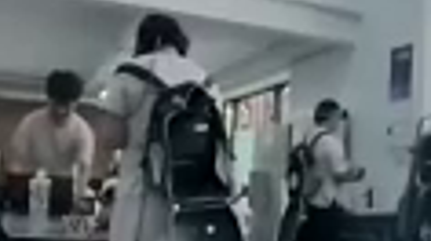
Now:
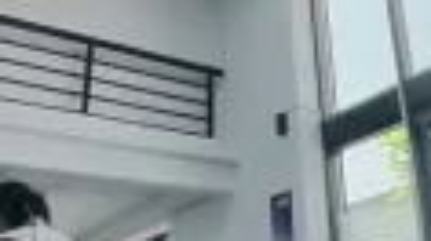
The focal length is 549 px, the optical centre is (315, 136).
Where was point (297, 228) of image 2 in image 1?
[415, 82]
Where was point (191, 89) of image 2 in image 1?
out of view
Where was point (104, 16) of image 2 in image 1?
out of view
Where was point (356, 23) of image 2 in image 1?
out of view
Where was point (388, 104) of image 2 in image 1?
out of view
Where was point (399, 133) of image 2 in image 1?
out of view
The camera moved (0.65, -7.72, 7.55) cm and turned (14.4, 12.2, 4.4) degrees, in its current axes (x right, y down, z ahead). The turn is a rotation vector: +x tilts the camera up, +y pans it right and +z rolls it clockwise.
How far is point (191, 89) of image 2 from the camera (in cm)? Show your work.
Same point in image 1: out of view, so can't triangulate
Estimated depth ~ 524.2 cm
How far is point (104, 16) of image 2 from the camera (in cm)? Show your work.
Same point in image 1: out of view, so can't triangulate
Estimated depth ~ 488.3 cm
